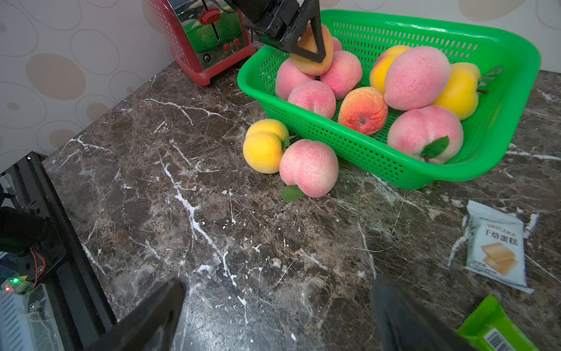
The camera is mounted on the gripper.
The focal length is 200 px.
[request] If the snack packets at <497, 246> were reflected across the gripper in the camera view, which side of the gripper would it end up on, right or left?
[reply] left
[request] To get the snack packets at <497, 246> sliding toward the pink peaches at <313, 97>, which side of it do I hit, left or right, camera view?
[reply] right
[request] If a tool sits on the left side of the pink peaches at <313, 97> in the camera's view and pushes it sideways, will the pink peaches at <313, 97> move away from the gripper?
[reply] yes
